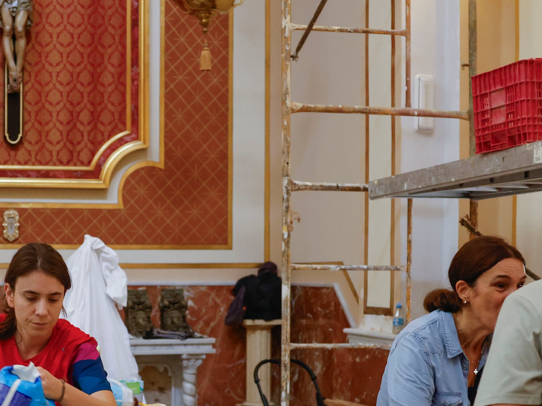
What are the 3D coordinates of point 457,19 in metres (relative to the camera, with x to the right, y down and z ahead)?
(1.01, -1.00, 5.45)

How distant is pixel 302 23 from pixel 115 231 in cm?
212

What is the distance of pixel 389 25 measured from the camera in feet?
18.8

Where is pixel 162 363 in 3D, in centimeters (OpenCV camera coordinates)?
(-81, 119, 679)

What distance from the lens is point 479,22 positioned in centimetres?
567

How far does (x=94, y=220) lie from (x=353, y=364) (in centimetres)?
239

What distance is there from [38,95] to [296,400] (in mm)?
3106

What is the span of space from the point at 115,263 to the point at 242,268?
2.22 m

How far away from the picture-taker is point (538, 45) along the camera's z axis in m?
5.41

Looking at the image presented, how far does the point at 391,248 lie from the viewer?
5507 millimetres

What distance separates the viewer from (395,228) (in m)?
5.47

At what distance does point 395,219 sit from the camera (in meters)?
5.46

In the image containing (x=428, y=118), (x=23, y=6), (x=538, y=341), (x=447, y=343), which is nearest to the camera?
(x=538, y=341)

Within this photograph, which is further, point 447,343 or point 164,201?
point 164,201

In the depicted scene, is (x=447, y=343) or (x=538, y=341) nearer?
(x=538, y=341)

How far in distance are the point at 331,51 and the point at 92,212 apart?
2155 millimetres

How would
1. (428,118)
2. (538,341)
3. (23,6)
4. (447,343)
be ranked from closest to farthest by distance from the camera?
1. (538,341)
2. (447,343)
3. (428,118)
4. (23,6)

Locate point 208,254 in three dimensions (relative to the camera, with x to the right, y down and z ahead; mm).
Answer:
(-509, 419, 7480)

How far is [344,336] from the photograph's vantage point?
6.30 metres

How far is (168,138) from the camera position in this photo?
746 cm

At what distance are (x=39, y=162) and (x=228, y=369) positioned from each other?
2.21 m

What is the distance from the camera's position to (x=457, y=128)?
554 centimetres
